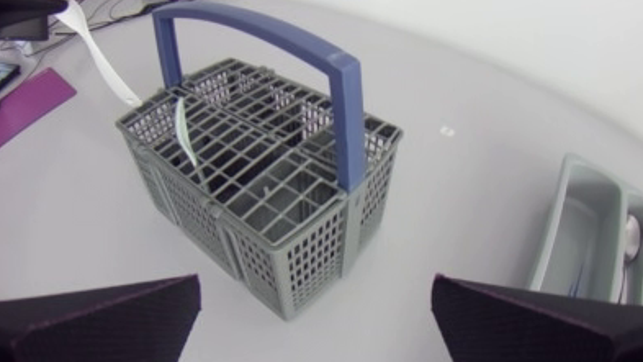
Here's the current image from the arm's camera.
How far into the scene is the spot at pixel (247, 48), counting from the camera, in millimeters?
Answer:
668 mm
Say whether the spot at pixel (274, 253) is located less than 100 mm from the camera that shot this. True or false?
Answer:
False
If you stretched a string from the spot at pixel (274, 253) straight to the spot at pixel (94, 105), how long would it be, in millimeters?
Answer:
525 mm
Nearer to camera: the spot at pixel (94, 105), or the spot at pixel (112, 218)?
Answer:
The spot at pixel (112, 218)
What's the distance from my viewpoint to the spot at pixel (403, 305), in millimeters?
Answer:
310 mm
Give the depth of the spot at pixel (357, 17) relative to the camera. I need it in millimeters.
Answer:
784 mm
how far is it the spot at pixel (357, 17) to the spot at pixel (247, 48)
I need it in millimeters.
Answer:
276 mm
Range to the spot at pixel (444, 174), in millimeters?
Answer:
426 mm
